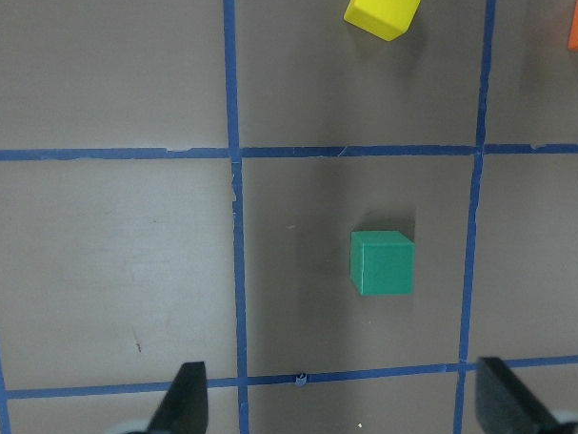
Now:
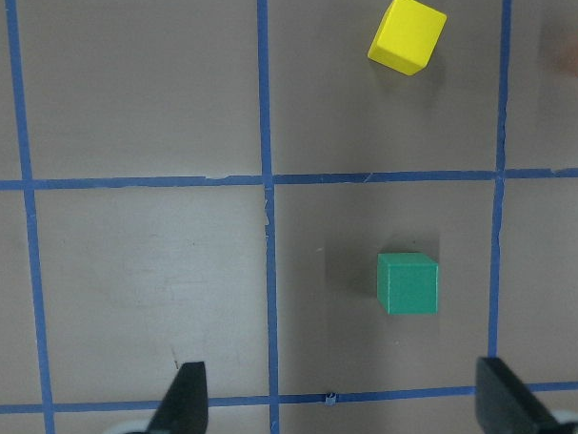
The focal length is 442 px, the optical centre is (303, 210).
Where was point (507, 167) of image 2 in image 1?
[486, 142]
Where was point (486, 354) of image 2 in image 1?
[458, 332]
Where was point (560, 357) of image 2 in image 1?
[531, 334]
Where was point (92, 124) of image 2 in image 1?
[37, 88]
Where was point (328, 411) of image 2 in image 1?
[298, 392]
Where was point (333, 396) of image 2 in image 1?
[304, 376]
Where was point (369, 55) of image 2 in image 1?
[346, 17]
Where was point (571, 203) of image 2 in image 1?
[550, 180]
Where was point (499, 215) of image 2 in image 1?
[477, 191]
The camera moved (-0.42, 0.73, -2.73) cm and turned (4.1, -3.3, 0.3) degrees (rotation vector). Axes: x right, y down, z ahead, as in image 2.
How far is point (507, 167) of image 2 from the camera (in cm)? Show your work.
In image 1: (486, 142)
Lens distortion: small
Without the rotation = (486, 142) rotated by (-4.1, 3.3, -0.3) degrees = (515, 172)
Disparity in x = 515 − 507 = 8 px, too small to triangulate
Depth ≈ 46.0 cm
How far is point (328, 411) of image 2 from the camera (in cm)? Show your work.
In image 1: (298, 392)
Lens distortion: small
Without the rotation = (298, 392) rotated by (-4.1, 3.3, -0.3) degrees = (325, 430)
Disparity in y = 430 − 411 = 19 px
Pixels from centre = 430 − 210 = 220 px
Depth = (focal length × move down − pixels from centre × move ahead) ÷ disparity = (442 × 0.73 − 220 × (-2.73)) ÷ 19 = (322.66 − (-600.6)) ÷ 19 = 923.26 ÷ 19 = 48.6 cm
